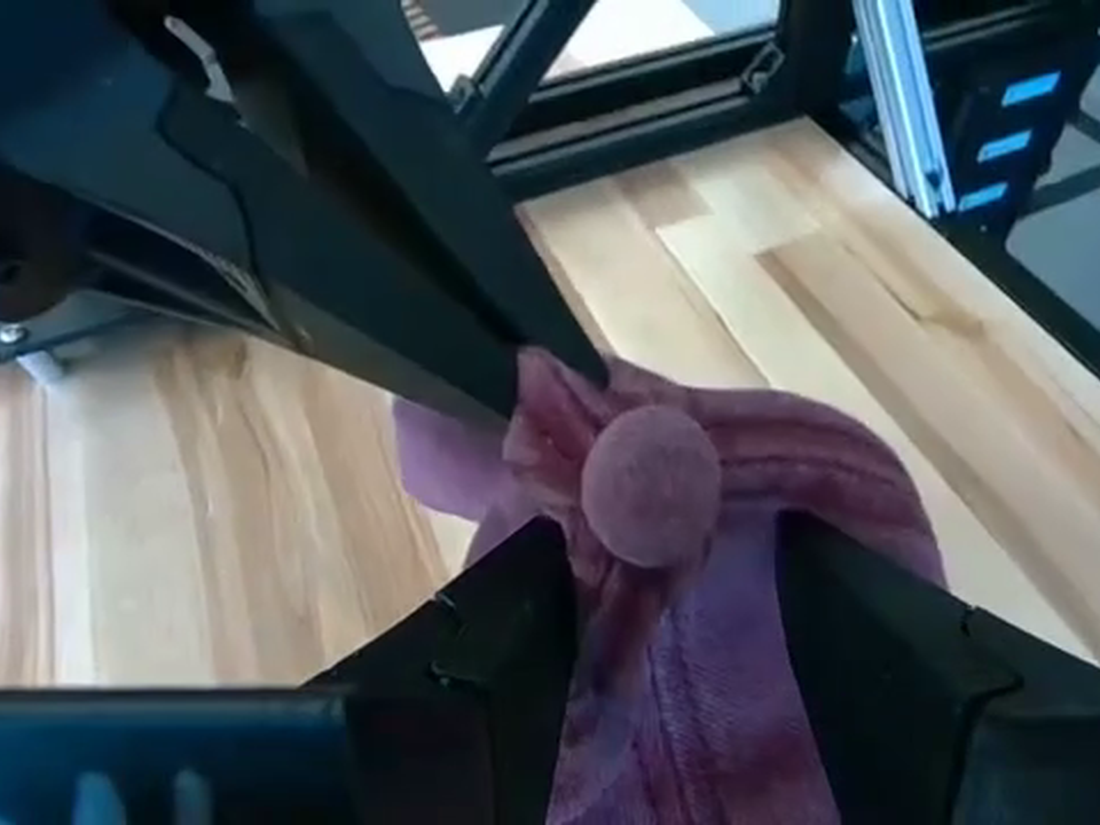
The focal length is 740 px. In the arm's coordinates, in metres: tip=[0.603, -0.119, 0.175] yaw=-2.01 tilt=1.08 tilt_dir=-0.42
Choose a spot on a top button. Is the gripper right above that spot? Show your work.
Top button: pixel (649, 468)
Going straight down, the gripper lands at: (695, 549)
Gap right in the picture ≈ -0.007 m
Gap up in the picture ≈ -0.002 m
Picture right, in the arm's axes = (cos(yaw), sin(yaw)) = (cos(-2.01), sin(-2.01)) = (-0.425, -0.905)
Picture up, in the arm's axes = (-sin(yaw), cos(yaw)) = (0.905, -0.425)
Move = gap right × picture right + gap up × picture up = -0.007 × (-0.425, -0.905) + (-0.002) × (0.905, -0.425) = (0.001, 0.007) m
Target = tip + move = (0.603, -0.119) + (0.001, 0.007) = (0.604, -0.112) m
Length of the move = √(0.001² + 0.007²) = 0.007 m
Lined up (within 0.02 m)? 0.007 < 0.02, so yes
